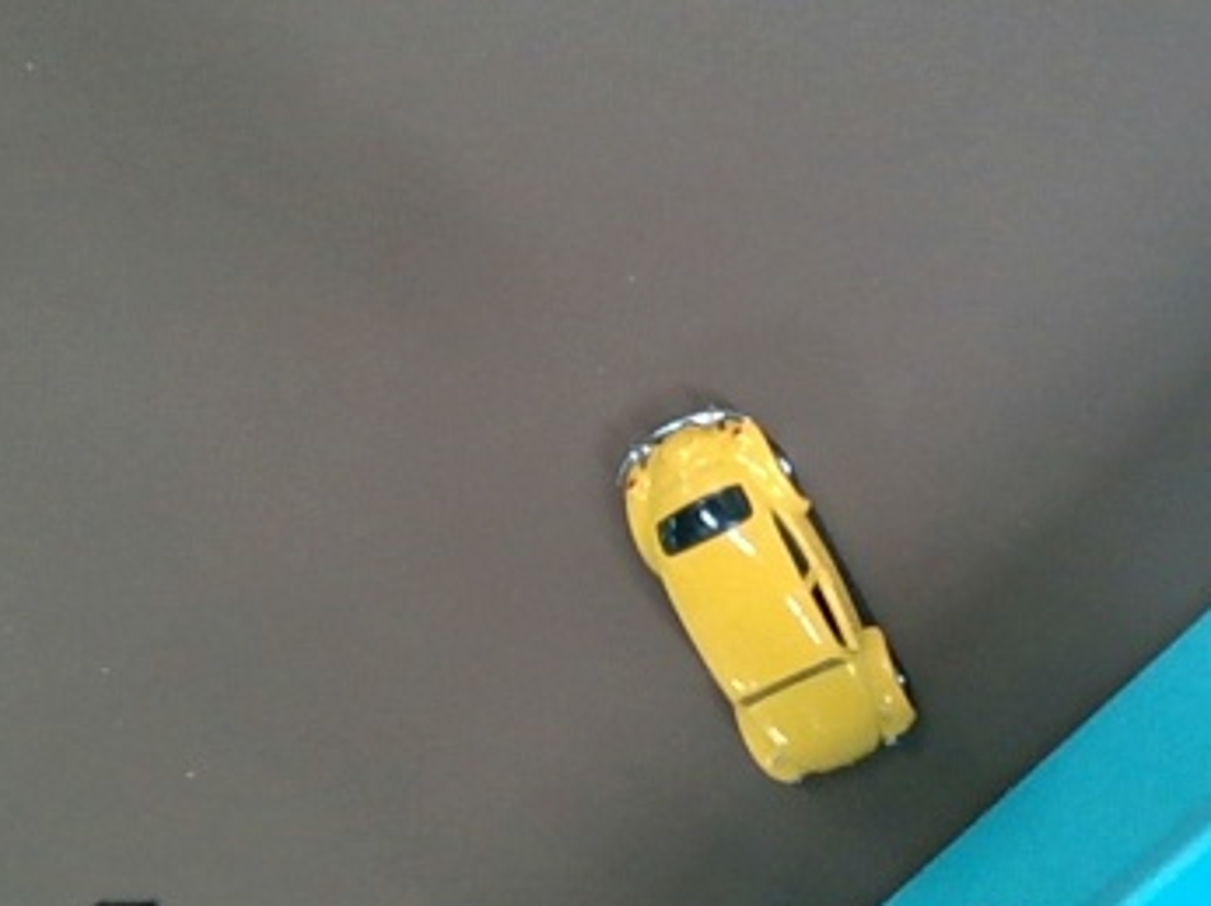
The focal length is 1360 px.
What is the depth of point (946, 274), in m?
0.360
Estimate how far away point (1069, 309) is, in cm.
35.9
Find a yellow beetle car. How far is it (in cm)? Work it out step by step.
Location: (761, 603)
Endpoints: (665, 425), (856, 763)
Apparent size = sqrt((856 - 665)^2 + (763 - 425)^2) = 388 px
True size ≈ 10.7 cm
Distance from the camera = focal length * true size / apparent size = 1360 * 10.7 / 388 = 37.5 cm
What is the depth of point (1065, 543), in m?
0.374
